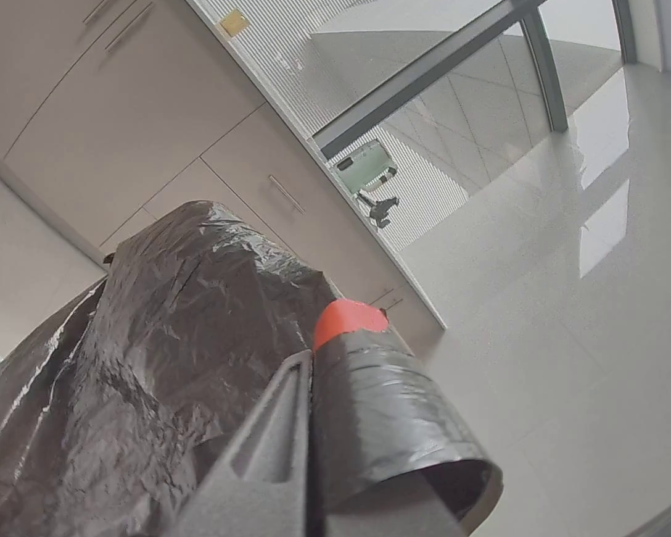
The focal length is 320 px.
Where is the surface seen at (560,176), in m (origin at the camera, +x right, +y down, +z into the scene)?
(1.212, -0.427, 1.458)

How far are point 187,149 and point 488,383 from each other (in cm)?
134.1

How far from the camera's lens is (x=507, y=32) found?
115.9 centimetres

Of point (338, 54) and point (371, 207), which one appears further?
point (371, 207)

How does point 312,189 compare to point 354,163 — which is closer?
point 312,189

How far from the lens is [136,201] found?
0.745 m

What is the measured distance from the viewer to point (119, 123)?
23.74 inches

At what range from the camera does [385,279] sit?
115.6cm

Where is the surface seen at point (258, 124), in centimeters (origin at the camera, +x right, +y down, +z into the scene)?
(-18.5, -34.3, 69.8)

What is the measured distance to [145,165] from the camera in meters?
0.688

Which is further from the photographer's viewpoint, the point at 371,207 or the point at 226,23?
the point at 371,207

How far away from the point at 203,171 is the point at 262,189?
16.2cm

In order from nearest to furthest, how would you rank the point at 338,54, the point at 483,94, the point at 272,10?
1. the point at 272,10
2. the point at 338,54
3. the point at 483,94

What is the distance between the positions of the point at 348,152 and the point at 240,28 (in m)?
0.644

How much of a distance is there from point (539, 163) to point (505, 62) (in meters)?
0.611

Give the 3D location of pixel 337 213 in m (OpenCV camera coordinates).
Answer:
(0.007, -0.160, 0.922)

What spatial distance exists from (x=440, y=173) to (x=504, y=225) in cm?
42.9

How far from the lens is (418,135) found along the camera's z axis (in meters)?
1.398

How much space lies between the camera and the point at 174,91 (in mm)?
595

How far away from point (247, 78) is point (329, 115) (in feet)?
2.177

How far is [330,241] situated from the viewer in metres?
0.983

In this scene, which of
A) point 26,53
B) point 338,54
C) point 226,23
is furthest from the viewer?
point 338,54

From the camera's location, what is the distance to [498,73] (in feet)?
4.243
